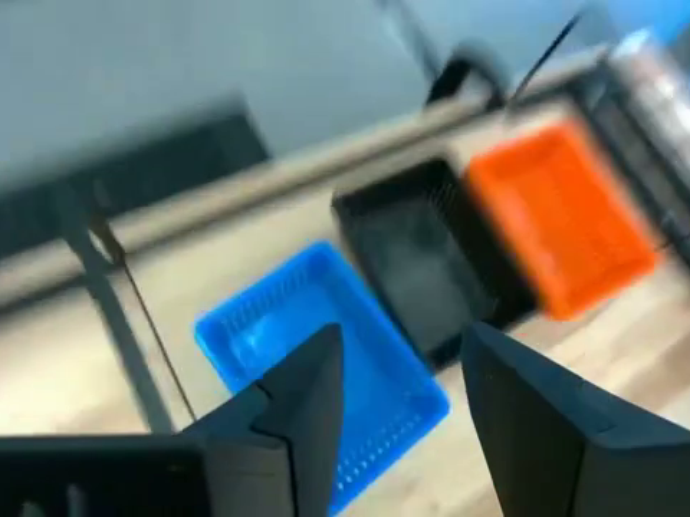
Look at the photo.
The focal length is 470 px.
Say whether the surface at (367, 432) sits closer to the lens than the surface at (270, 422) does. No.
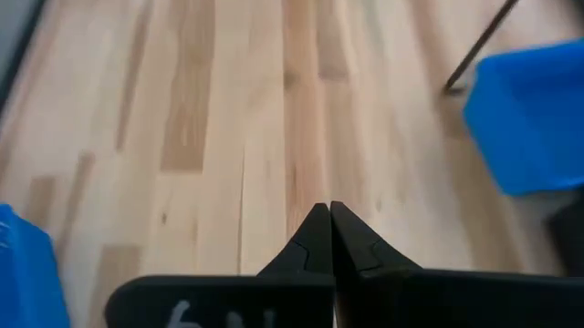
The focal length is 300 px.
Say whether the surface at (335, 238) sits closer to the lens than the surface at (161, 122) does. Yes.
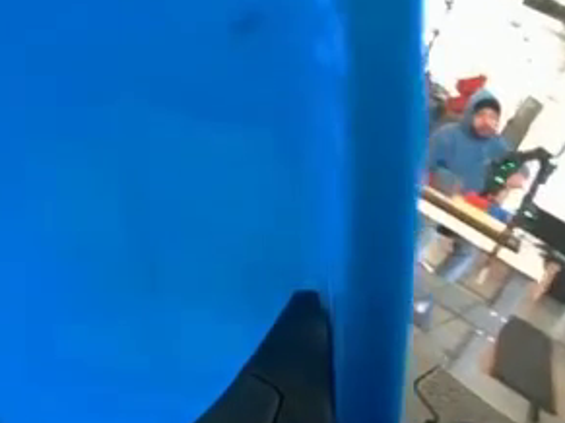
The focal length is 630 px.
Say whether the surface at (115, 90) sits closer to the lens than the surface at (463, 295) does. Yes.
